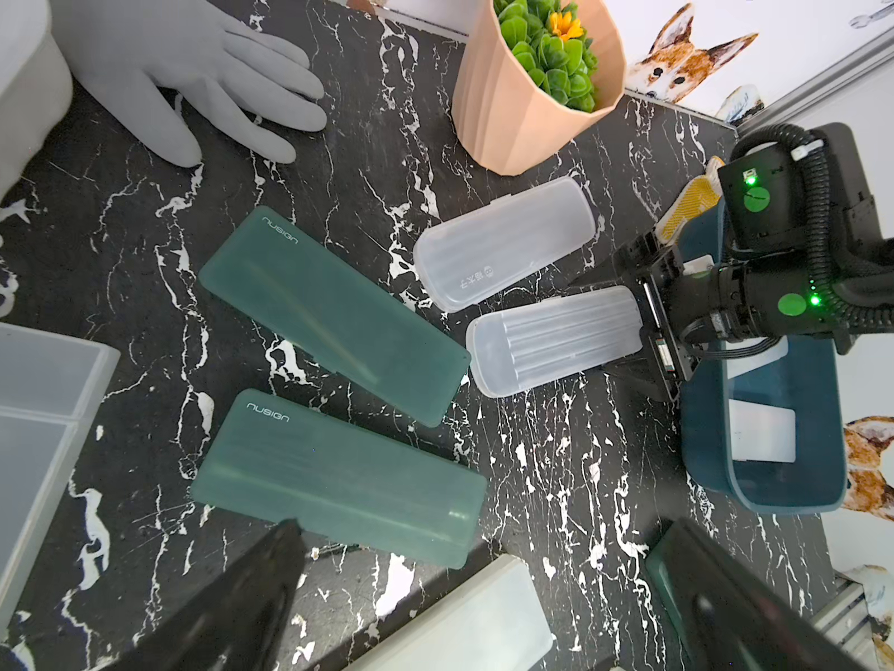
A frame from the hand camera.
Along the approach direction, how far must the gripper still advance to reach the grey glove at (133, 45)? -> 0.241 m
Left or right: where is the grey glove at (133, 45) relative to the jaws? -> left
